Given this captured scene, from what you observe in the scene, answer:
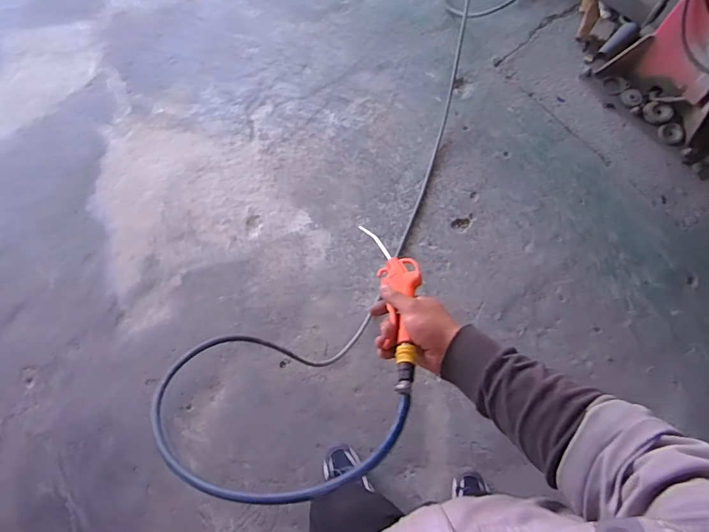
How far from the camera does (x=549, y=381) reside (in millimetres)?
466

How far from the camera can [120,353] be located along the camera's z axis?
1.50 m

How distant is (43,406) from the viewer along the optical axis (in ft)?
4.83

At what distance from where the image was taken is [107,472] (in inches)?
54.88

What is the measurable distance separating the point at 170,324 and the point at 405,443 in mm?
847

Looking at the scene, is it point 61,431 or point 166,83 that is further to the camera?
point 166,83

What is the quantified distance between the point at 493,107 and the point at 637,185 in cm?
58.6

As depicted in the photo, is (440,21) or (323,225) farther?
(440,21)

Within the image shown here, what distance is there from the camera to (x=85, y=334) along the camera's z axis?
153.3cm

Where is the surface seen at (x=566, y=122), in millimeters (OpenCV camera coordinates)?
(792, -537, 1697)

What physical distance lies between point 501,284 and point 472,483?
62.5 cm

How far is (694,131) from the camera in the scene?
1597mm

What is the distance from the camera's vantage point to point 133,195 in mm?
1660

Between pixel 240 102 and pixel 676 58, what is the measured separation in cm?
154.7

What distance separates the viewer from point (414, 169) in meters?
1.66

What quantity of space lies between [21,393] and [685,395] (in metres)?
2.10

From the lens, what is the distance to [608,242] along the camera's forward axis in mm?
1530

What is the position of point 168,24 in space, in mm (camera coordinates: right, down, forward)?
(-781, -1010, 1901)

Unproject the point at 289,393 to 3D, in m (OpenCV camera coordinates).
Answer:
(-0.210, 0.409, 1.460)

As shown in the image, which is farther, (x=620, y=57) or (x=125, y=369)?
(x=620, y=57)

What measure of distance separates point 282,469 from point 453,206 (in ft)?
3.40
